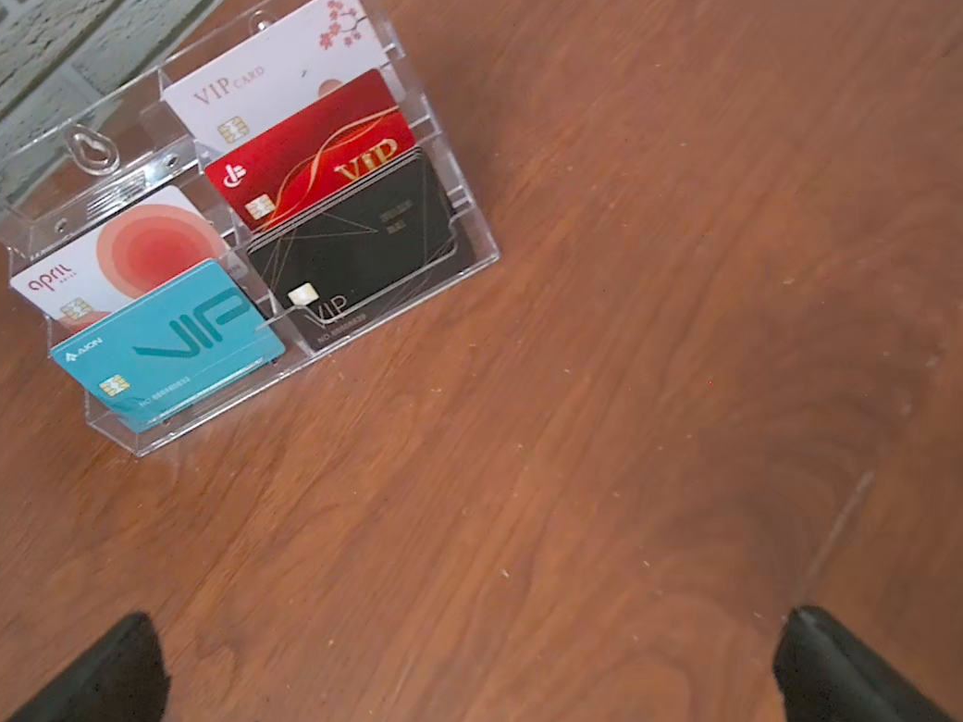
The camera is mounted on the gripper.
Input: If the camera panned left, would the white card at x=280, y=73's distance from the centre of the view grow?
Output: no
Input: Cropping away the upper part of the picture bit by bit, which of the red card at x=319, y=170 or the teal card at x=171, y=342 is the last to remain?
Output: the teal card
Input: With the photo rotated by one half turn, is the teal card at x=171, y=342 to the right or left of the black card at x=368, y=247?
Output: right
